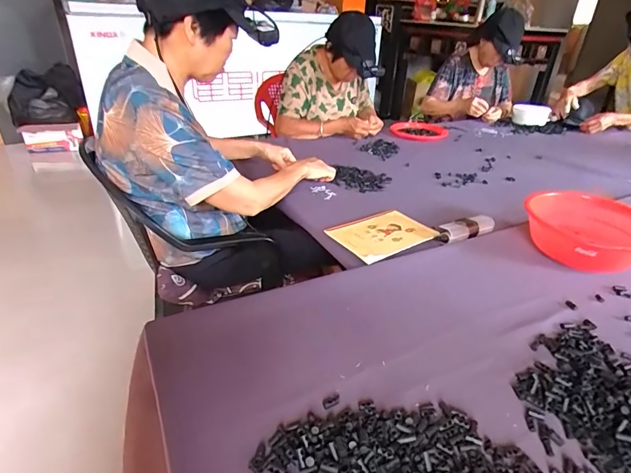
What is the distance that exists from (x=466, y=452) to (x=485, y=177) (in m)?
1.015

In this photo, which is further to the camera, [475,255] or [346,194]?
[346,194]

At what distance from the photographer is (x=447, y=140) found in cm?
163.5

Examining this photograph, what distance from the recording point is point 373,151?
4.730ft

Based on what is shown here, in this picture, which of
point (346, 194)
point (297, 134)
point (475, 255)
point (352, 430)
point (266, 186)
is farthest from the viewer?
point (297, 134)

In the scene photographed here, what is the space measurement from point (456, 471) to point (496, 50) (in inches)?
78.03

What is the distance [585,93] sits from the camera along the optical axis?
215.6 centimetres

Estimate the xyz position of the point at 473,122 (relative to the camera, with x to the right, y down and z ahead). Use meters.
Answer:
(0.789, -0.570, 1.952)

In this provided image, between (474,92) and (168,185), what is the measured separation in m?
1.861

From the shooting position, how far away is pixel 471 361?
1.755 ft

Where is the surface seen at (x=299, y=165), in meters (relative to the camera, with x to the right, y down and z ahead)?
(-0.041, -0.185, 1.026)

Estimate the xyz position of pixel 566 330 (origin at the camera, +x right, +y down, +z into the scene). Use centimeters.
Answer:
(38.5, 14.4, 59.5)

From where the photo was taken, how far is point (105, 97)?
0.788 m

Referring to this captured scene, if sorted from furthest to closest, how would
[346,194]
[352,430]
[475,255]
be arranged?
[346,194], [475,255], [352,430]

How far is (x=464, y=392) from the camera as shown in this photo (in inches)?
19.34

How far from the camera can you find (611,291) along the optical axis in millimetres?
694

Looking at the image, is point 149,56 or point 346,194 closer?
point 149,56

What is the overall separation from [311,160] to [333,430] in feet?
2.602

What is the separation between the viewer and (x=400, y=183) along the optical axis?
46.37 inches

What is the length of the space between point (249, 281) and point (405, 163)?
0.706m

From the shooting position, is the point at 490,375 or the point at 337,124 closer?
the point at 490,375

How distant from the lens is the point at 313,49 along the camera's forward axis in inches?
64.42

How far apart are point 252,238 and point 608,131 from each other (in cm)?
189.3
